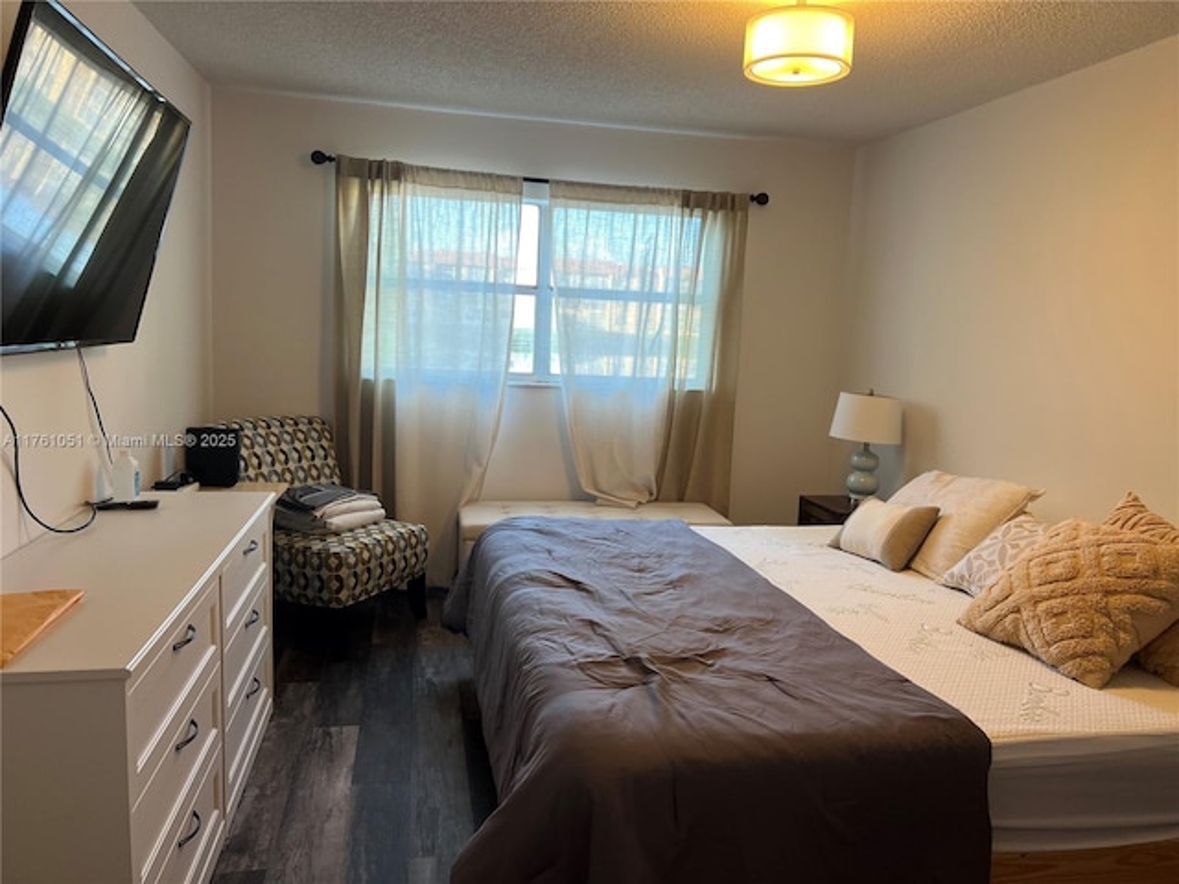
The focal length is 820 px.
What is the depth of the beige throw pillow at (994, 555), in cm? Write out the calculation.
Edge pixels: (954, 589), (1036, 518)
Real size ≈ 36.4 cm
Apparent size = √((1036 - 954)² + (589 - 518)²) = 108 px
Depth = focal length × real size / apparent size = 820 × 36.4 / 108 = 276.4 cm
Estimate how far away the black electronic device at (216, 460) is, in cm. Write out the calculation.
Edge pixels: (213, 425), (213, 488)
Real size ≈ 26.0 cm
Apparent size = 488 - 425 = 63 px
Depth = focal length × real size / apparent size = 820 × 26.0 / 63 = 338.4 cm
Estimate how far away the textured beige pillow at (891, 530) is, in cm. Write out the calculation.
Edge pixels: (850, 514), (923, 544)
Real size ≈ 29.9 cm
Apparent size = √((923 - 850)² + (544 - 514)²) = 79 px
Depth = focal length × real size / apparent size = 820 × 29.9 / 79 = 310.4 cm
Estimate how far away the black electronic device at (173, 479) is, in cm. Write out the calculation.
Edge pixels: (151, 489), (192, 476)
Real size ≈ 16.1 cm
Apparent size = √((192 - 151)² + (489 - 476)²) = 43 px
Depth = focal length × real size / apparent size = 820 × 16.1 / 43 = 307.0 cm
